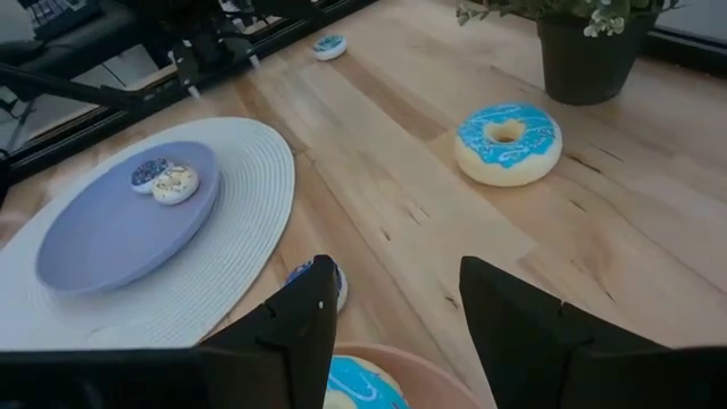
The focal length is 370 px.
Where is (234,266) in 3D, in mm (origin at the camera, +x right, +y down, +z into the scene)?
(-110, 51, 313)

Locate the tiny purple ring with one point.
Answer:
(341, 291)

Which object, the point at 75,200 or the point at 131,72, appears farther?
the point at 131,72

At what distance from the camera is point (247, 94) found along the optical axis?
526 millimetres

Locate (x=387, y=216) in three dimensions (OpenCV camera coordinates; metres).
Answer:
(0.019, 0.008, 0.307)

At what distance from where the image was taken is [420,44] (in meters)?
0.485

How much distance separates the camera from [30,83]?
1.619 feet

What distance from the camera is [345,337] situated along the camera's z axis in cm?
24.7

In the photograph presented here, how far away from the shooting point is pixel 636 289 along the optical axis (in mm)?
217

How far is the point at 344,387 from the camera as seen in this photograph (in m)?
0.190

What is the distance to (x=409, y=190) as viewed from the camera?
320mm

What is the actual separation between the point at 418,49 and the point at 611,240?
1.115 feet

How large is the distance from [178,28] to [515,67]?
1.538 ft

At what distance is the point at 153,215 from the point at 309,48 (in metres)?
0.345

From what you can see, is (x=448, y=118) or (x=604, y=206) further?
(x=448, y=118)

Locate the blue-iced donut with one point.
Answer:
[364, 385]

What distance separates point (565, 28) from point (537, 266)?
184mm

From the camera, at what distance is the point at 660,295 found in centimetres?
21.1

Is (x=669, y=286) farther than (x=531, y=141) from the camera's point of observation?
No
